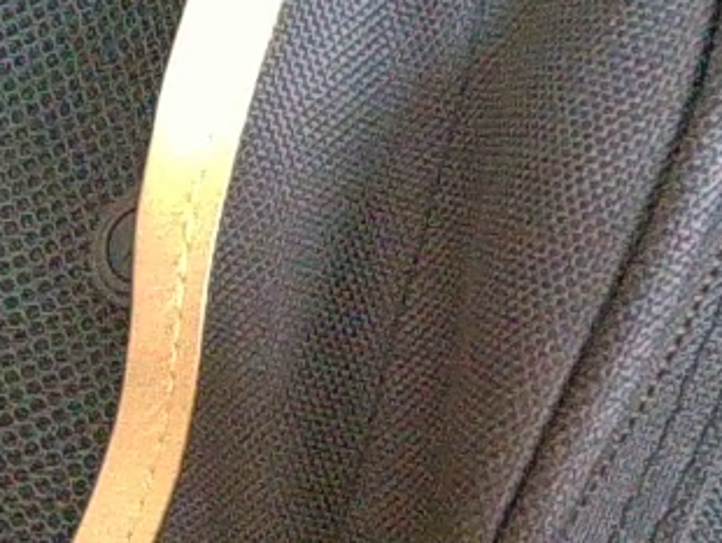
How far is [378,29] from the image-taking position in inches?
4.08

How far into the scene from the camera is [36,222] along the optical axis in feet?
0.354

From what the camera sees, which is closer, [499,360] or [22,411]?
[499,360]

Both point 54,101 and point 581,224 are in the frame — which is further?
point 54,101

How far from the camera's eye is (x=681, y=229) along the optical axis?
78 mm

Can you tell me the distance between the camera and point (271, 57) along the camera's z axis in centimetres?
10.0

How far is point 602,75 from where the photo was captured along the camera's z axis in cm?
8.4

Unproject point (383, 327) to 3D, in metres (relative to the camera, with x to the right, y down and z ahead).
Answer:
(0.002, 0.006, 0.100)

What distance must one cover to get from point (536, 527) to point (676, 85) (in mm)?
41

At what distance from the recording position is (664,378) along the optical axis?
8.0 cm

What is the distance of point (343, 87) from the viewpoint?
10.3 centimetres

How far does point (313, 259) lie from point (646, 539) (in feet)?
0.151

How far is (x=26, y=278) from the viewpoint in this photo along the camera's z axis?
107 millimetres

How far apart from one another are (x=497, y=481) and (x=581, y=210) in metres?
0.025

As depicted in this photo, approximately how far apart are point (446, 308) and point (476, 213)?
0.010 m

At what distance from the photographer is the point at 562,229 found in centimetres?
8.2

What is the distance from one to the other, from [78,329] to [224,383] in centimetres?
1.9

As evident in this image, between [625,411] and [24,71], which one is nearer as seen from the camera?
[625,411]

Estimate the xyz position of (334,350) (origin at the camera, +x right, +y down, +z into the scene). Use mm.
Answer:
(-3, 9, 102)

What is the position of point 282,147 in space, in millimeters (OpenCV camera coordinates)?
(-8, -13, 101)

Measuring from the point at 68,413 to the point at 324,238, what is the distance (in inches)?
1.37
